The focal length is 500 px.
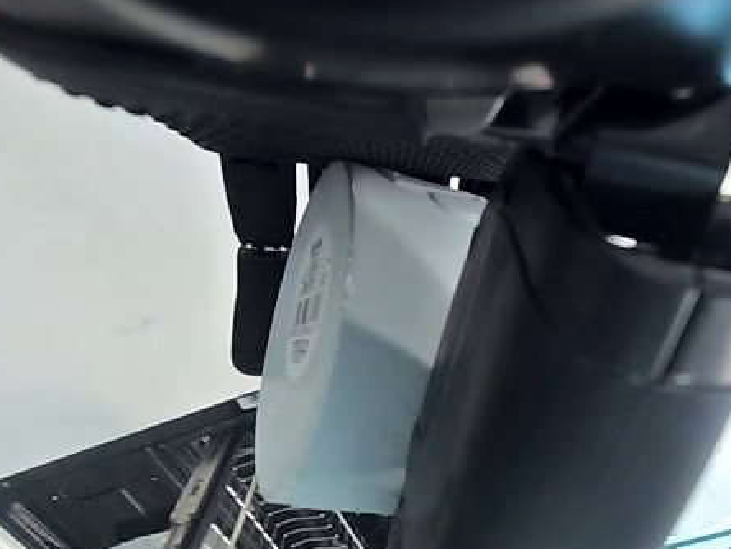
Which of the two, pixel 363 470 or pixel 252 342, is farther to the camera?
pixel 252 342

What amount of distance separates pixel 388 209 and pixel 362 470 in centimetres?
4.6

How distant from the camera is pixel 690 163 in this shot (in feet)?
0.166

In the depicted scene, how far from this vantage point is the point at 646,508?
0.170 ft

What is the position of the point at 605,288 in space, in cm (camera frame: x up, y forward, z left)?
(-0.1, 4.6, -2.3)

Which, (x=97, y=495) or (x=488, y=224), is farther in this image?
(x=97, y=495)

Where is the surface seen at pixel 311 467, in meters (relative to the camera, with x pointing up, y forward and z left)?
(-0.033, 0.086, 0.009)

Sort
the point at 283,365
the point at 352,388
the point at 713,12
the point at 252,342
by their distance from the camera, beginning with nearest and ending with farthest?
the point at 713,12, the point at 352,388, the point at 283,365, the point at 252,342

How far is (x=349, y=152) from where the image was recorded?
0.339 feet

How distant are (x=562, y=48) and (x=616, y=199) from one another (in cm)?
1.8

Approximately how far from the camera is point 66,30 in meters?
0.052

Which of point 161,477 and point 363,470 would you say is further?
point 161,477

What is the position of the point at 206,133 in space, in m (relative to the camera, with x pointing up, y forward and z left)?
(0.027, 0.103, 0.031)

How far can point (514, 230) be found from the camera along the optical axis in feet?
0.181

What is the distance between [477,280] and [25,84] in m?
0.517

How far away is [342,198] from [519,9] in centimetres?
5.3

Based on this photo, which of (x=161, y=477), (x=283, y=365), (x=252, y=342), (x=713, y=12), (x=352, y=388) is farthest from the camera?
(x=161, y=477)

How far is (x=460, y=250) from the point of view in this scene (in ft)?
0.286

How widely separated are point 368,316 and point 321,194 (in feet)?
0.120

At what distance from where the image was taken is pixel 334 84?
5.3cm

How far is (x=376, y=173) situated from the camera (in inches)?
3.87

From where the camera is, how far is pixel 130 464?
0.693 m

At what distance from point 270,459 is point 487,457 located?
6.0 cm
